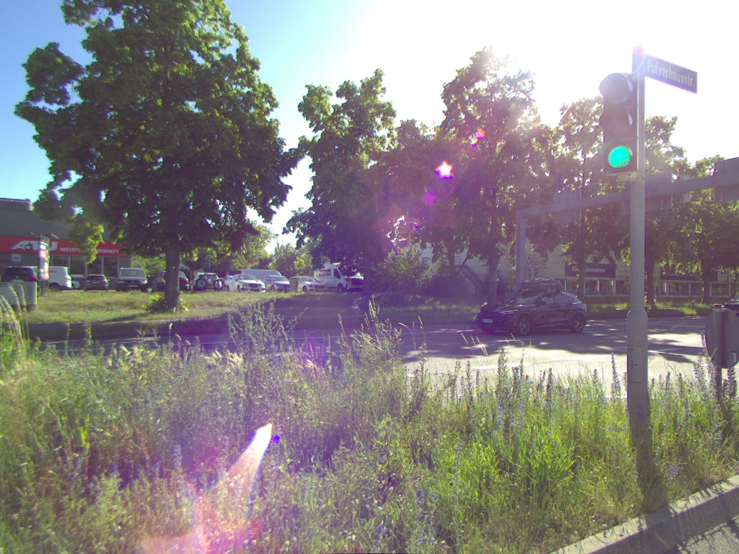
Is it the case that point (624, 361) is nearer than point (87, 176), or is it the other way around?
point (624, 361)

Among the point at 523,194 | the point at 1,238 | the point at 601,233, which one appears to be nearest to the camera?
the point at 523,194

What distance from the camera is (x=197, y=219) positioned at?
2022 cm

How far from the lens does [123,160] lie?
22.7 metres

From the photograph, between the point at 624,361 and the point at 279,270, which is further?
the point at 279,270

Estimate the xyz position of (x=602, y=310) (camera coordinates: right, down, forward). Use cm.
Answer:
(1511, 211, 2927)

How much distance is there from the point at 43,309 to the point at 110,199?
530cm

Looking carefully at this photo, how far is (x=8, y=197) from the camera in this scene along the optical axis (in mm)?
58028

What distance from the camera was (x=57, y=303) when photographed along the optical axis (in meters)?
22.2

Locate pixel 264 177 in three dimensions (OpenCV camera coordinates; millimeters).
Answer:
(-4501, -4090, 19574)

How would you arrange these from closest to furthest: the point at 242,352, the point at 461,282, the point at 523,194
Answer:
the point at 242,352 < the point at 523,194 < the point at 461,282

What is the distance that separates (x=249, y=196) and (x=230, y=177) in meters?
2.25

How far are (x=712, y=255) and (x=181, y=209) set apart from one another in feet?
163

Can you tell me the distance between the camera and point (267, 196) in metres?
21.4

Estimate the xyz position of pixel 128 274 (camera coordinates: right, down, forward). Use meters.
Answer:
(-14.62, -0.14, 27.77)

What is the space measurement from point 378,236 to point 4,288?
1729cm

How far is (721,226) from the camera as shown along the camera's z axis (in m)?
44.8

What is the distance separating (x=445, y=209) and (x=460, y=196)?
2.34 meters

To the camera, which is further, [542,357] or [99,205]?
[99,205]

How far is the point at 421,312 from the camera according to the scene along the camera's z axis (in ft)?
76.6

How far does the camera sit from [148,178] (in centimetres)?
2016

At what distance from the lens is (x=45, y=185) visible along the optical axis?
17.7m

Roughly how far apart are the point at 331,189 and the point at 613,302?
2755 centimetres
